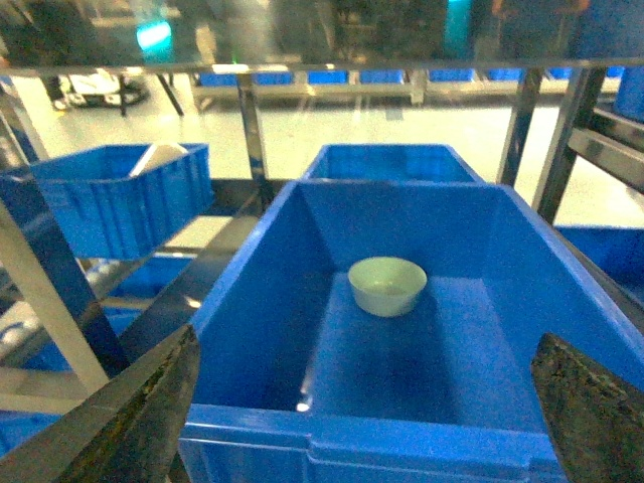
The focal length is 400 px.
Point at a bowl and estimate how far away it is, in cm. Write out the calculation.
Pixel: (387, 285)
Edges: (353, 289), (426, 283)
Apparent size = √((426 − 353)² + (289 − 283)²) = 73 px
True size ≈ 11.3 cm
Depth = focal length × true size / apparent size = 400 × 11.3 / 73 = 61.9 cm
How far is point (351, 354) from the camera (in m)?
0.545
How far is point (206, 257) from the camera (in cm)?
75.2
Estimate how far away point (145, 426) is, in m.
0.075
